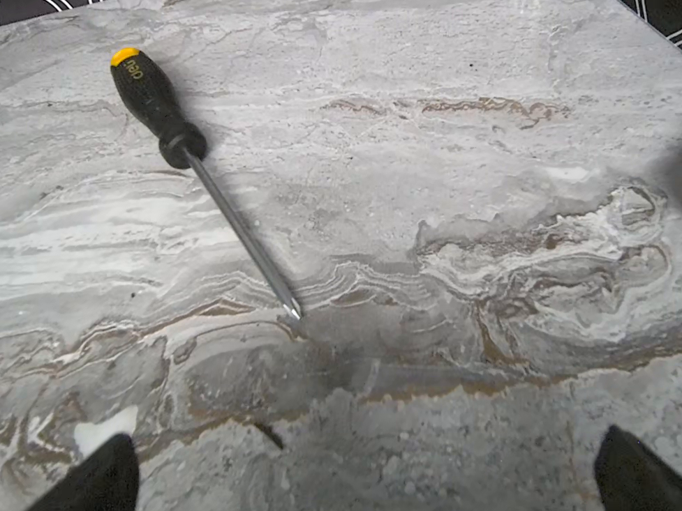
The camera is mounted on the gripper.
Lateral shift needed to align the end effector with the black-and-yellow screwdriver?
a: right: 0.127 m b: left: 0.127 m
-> b
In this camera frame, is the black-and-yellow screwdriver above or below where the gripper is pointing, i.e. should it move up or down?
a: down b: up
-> b
